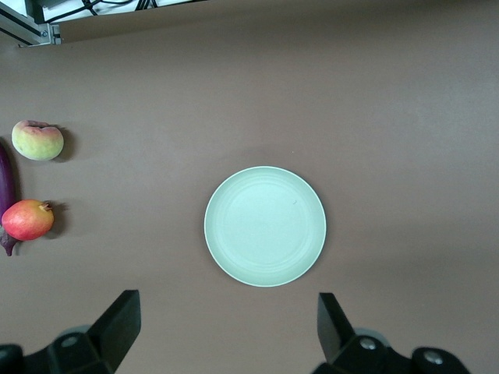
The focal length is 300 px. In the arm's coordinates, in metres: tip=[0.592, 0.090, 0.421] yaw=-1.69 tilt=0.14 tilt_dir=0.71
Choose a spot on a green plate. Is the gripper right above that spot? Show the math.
Green plate: at (265, 226)
Going straight down, the gripper lands at: (266, 214)
Error right in the image ≈ -0.003 m
Error up in the image ≈ -0.022 m
Image right, in the arm's axes = (cos(yaw), sin(yaw)) = (cos(-1.69), sin(-1.69)) = (-0.119, -0.993)
Image up, in the arm's axes = (-sin(yaw), cos(yaw)) = (0.993, -0.119)
Move = error right * image right + error up * image up = -0.003 * (-0.119, -0.993) + (-0.022) * (0.993, -0.119) = (-0.021, 0.006) m
Target = tip + move = (0.592, 0.090) + (-0.021, 0.006) = (0.571, 0.096) m
Distance to move = sqrt((-0.021)^2 + 0.006^2) = 0.022 m
Lined up (within 0.02 m)? 0.022 >= 0.02, so no
